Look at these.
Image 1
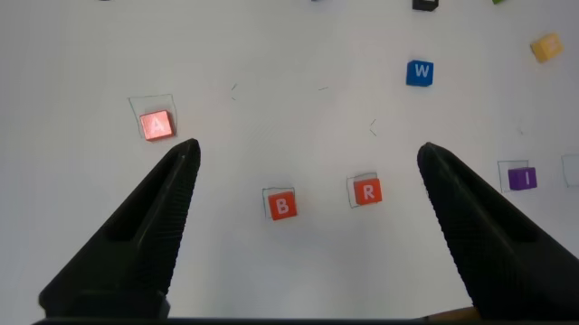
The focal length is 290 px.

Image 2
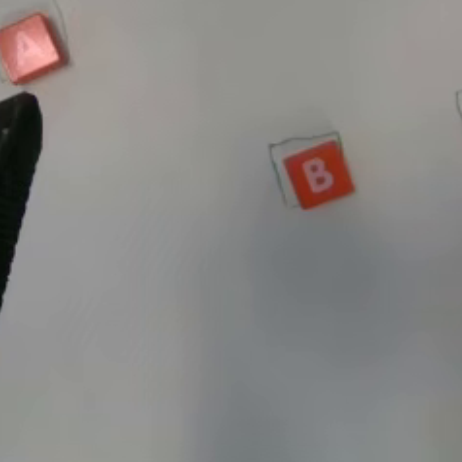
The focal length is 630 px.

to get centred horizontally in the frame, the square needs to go right.
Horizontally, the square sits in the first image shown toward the left.
